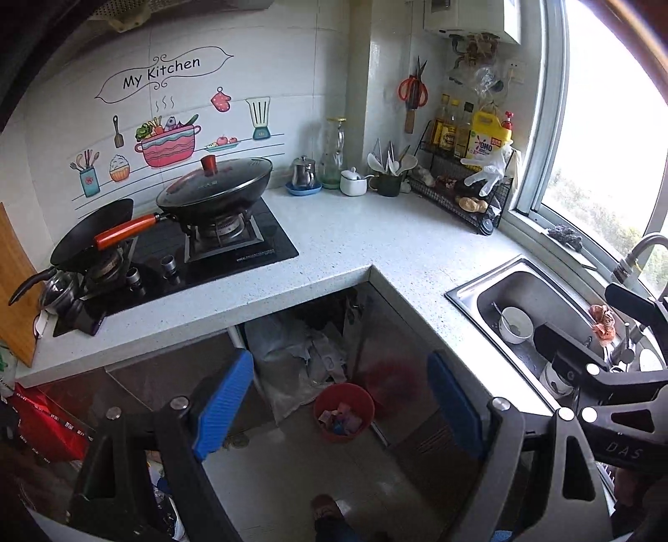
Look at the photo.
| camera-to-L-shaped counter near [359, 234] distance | 67 centimetres |
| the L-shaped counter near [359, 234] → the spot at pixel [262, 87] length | 61 centimetres |
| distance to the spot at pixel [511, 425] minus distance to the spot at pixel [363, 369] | -79 centimetres |
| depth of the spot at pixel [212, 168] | 53 centimetres |
